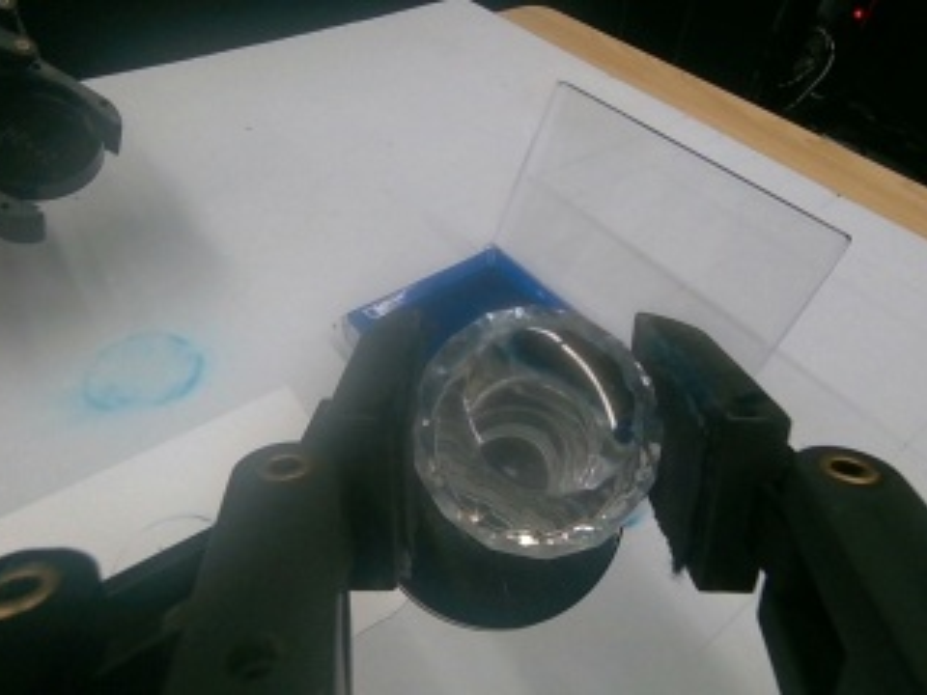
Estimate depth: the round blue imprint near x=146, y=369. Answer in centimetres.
26.9
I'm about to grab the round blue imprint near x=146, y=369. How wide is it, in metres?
0.048
